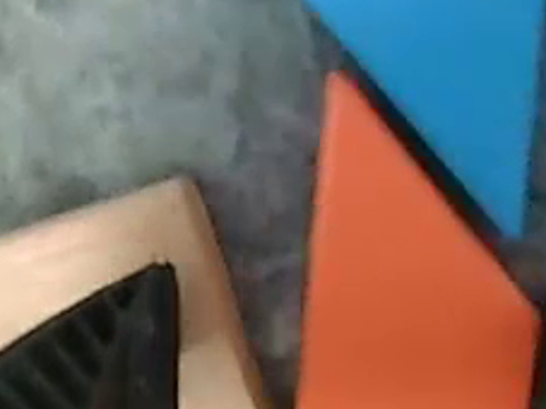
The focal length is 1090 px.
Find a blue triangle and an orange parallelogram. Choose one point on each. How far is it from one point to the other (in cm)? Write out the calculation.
Blue triangle: pixel (417, 15), depth ≈ 11.3 cm
Orange parallelogram: pixel (414, 393), depth ≈ 12.3 cm
Offset across the image ≈ 4.2 cm
Depth offset = 12.3 - 11.3 = 1.0 cm
Total distance = √(offset across the image² + depth offset²) = √(4.2² + 1.0²) = 4.3 cm
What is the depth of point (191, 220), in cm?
12.3
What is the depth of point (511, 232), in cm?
11.7
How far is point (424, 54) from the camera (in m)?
0.114
